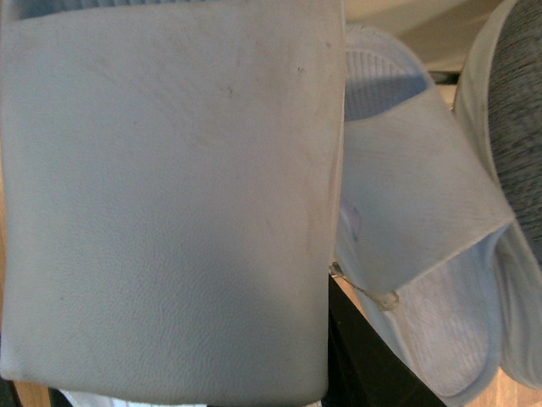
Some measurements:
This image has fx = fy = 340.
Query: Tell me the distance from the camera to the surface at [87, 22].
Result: 6.2cm
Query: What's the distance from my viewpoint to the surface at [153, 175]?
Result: 6.0cm
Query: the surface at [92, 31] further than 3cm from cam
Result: yes
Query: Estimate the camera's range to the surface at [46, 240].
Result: 6.1cm
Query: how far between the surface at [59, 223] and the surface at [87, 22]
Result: 3.7cm
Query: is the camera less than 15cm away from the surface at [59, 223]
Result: yes
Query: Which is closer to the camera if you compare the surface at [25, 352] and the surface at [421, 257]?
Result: the surface at [25, 352]
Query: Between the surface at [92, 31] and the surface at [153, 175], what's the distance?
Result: 2.9cm
